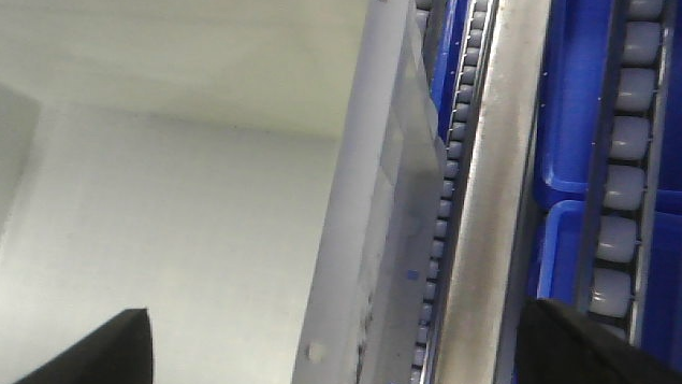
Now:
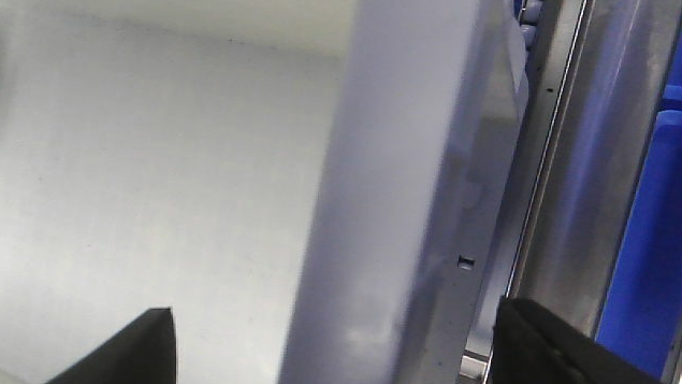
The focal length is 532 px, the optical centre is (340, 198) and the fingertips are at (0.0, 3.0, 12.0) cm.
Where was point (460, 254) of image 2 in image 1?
[407, 269]
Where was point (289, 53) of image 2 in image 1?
[278, 134]
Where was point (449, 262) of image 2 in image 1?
[399, 278]
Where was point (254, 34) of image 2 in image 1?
[254, 119]
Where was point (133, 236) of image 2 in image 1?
[148, 278]
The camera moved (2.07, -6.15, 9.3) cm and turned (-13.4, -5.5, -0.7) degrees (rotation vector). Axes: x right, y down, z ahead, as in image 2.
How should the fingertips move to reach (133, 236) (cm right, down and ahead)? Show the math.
Match in image 1: (148, 278)
Lens distortion: small
Without the rotation = (148, 278) rotated by (13.4, 5.5, 0.7) degrees = (205, 150)
Shift in y = 150 - 236 = -86 px
Pixels from centre = 150 - 198 = -48 px
Depth = (focal length × move down - pixels from centre × move ahead) / shift = (532 × (-6.15) - (-48) × 9.3) / (-86) = (-3271.8 - (-446.4)) / (-86) = -2825.4 / (-86) = 32.9 cm
Right of the camera = (x - centre x) × depth / focal length = (133 - 340) × 32.9 / 532 = -12.8 cm
Down from the camera = (y - centre y) × depth / focal length = (236 - 198) × 32.9 / 532 = 2.4 cm
From the fingertips = (right, down, depth) - fingertips = (-12.8, 2.4, 32.9) - (0.0, 3.0, 12.0) = (-12.8, -0.6, 20.9) cm
Between the fingers? no
